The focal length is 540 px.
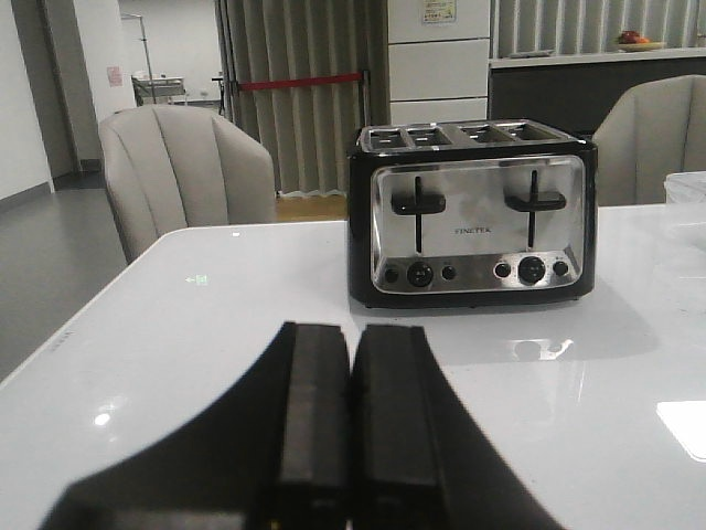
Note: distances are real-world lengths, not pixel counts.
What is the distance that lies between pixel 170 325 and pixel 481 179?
0.362 metres

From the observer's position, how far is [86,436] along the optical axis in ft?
1.366

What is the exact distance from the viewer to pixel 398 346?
10.5 cm

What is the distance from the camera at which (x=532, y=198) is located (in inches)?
21.07

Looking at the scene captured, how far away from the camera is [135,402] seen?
17.93 inches

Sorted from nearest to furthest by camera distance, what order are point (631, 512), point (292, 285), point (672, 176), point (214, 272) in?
point (631, 512)
point (292, 285)
point (214, 272)
point (672, 176)

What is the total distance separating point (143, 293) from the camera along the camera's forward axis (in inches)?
26.67

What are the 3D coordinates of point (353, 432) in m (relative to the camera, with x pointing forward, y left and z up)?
(0.083, 0.000, -0.029)

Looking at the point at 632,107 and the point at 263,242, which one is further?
the point at 632,107

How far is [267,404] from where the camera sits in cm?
8.4

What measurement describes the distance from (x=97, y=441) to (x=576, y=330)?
0.432 m

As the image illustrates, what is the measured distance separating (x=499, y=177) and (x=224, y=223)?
4.219ft

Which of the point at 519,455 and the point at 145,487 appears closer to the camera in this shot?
the point at 145,487

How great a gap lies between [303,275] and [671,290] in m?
0.427

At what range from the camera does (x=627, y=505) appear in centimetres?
32.8

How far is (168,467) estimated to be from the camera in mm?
66

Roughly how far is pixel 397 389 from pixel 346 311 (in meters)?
0.507

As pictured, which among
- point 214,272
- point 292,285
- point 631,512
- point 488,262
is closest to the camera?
point 631,512

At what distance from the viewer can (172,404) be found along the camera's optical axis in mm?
449

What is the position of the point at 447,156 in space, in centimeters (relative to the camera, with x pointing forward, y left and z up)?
(53.3, -9.2, 8.3)

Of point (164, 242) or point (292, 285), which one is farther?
point (164, 242)

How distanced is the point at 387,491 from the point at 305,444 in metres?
0.015

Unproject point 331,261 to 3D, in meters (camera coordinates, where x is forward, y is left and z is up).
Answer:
(0.746, 0.031, -0.029)
